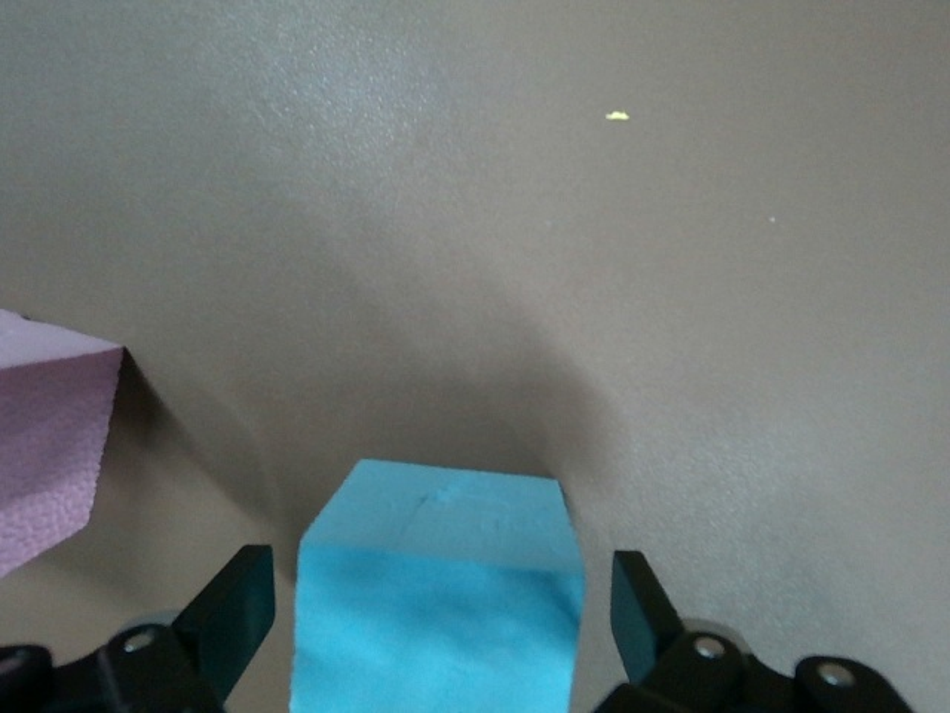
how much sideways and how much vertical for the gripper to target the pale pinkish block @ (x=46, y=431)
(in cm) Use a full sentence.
For the TCP to aim directly at the pale pinkish block @ (x=46, y=431), the required in-plane correction is 10 cm to the left and 5 cm up.
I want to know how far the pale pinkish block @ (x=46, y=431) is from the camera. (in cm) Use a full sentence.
The camera is separated from the pale pinkish block @ (x=46, y=431) by 15 cm.
